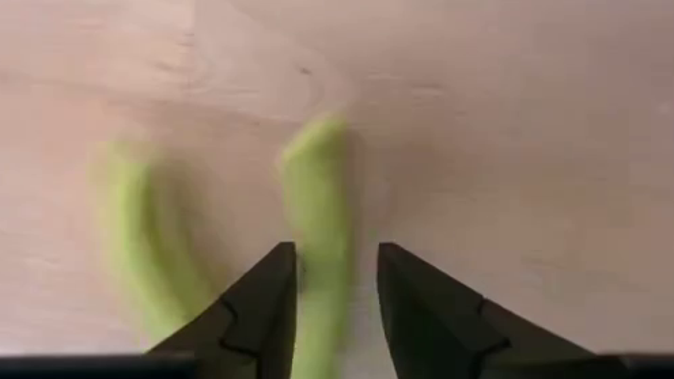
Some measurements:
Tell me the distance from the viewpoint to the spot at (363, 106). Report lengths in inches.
approx. 4.5 inches
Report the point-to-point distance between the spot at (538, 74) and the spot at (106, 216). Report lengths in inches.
approx. 4.9 inches
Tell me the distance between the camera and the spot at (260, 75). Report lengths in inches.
approx. 4.6 inches
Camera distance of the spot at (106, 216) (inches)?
approx. 5.1 inches
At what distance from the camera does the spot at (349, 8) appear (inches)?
approx. 4.3 inches
